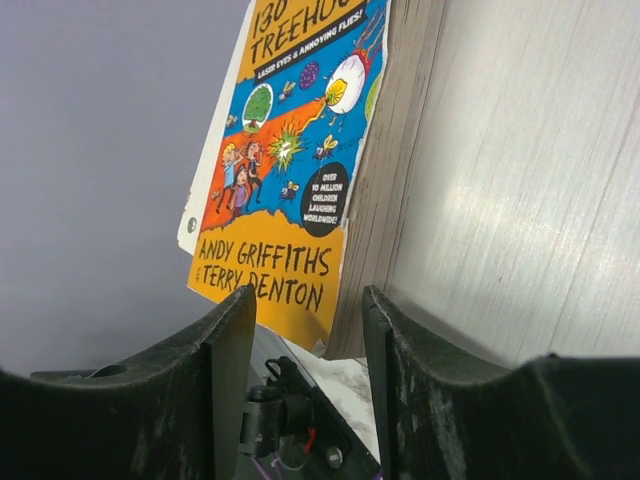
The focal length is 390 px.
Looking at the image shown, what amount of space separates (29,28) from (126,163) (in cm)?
18.6

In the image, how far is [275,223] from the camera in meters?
0.186

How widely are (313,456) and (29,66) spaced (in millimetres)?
651

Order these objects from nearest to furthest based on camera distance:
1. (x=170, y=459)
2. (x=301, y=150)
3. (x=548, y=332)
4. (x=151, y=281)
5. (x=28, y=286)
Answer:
(x=170, y=459)
(x=548, y=332)
(x=301, y=150)
(x=28, y=286)
(x=151, y=281)

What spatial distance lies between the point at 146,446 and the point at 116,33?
566mm

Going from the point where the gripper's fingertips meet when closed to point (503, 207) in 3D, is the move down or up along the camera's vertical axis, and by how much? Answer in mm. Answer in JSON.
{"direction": "up", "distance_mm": 32}

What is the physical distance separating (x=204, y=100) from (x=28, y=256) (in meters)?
0.337

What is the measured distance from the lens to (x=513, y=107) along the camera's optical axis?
5.52 inches

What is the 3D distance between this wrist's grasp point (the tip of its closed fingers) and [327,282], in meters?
0.010

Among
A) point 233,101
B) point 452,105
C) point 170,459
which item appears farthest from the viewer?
point 233,101

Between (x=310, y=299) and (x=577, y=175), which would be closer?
(x=577, y=175)

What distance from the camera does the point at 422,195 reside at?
16.0 cm

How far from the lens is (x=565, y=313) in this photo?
11.8 cm

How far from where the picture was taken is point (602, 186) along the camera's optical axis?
0.383 ft

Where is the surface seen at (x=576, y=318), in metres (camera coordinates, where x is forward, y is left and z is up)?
(0.115, -0.075, -0.022)

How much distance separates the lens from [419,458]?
6.8cm

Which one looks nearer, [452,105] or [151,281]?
[452,105]

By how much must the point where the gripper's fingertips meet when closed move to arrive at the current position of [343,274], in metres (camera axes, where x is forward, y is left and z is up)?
(0.002, -0.014, 0.007)

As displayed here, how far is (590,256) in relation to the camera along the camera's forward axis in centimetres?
11.6

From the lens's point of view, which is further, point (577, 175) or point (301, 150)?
point (301, 150)

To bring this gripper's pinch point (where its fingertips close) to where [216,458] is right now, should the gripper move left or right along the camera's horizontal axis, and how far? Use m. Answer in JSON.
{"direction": "left", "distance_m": 0.020}

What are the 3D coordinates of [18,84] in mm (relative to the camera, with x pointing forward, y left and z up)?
(457, 360, 187)

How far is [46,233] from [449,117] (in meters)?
0.592

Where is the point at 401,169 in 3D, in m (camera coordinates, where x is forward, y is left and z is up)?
(0.163, -0.033, 0.030)

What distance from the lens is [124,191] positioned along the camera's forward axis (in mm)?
583

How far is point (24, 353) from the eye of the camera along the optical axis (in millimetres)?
611

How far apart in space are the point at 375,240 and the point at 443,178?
0.036m
